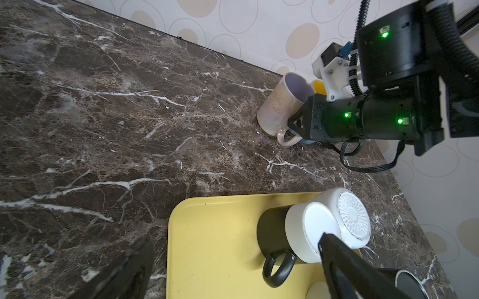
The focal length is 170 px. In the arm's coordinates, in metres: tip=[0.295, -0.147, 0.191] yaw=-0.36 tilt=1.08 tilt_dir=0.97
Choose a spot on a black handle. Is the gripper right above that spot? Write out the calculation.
Black handle: pixel (275, 279)
Going straight down, the gripper lands at: (183, 257)
Offset right in the picture: about 0.113 m
Offset up in the picture: about -0.025 m
Picture right, in the arm's axes = (cos(yaw), sin(yaw)) = (cos(-0.36), sin(-0.36)) = (0.936, -0.352)
Picture up, in the arm's axes = (-sin(yaw), cos(yaw)) = (0.352, 0.936)
Move = offset right * picture right + offset up * picture up = 0.113 * (0.936, -0.352) + (-0.025) * (0.352, 0.936) = (0.097, -0.063) m
Target = tip + move = (0.295, -0.147) + (0.097, -0.063) = (0.392, -0.210) m
Distance to move = sqrt(0.097^2 + (-0.063)^2) = 0.116 m
Lined up (within 0.02 m)? 0.116 >= 0.02, so no
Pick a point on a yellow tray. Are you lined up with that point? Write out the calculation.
Yellow tray: pixel (215, 262)
Going straight down, the gripper lands at: (183, 257)
Offset right in the picture: about 0.047 m
Offset up in the picture: about -0.006 m
Picture right, in the arm's axes = (cos(yaw), sin(yaw)) = (cos(-0.36), sin(-0.36)) = (0.936, -0.352)
Picture up, in the arm's axes = (-sin(yaw), cos(yaw)) = (0.352, 0.936)
Move = offset right * picture right + offset up * picture up = 0.047 * (0.936, -0.352) + (-0.006) * (0.352, 0.936) = (0.042, -0.022) m
Target = tip + move = (0.295, -0.147) + (0.042, -0.022) = (0.337, -0.169) m
Distance to move = sqrt(0.042^2 + (-0.022)^2) = 0.047 m
Lined up (within 0.02 m)? 0.047 >= 0.02, so no
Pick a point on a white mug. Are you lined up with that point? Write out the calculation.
White mug: pixel (290, 95)
Going straight down, the gripper lands at: (183, 257)
Offset right in the picture: about 0.144 m
Offset up in the picture: about 0.251 m
Picture right, in the arm's axes = (cos(yaw), sin(yaw)) = (cos(-0.36), sin(-0.36)) = (0.936, -0.352)
Picture up, in the arm's axes = (-sin(yaw), cos(yaw)) = (0.352, 0.936)
Move = offset right * picture right + offset up * picture up = 0.144 * (0.936, -0.352) + 0.251 * (0.352, 0.936) = (0.223, 0.184) m
Target = tip + move = (0.295, -0.147) + (0.223, 0.184) = (0.518, 0.037) m
Distance to move = sqrt(0.223^2 + 0.184^2) = 0.289 m
Lined up (within 0.02 m)? 0.289 >= 0.02, so no
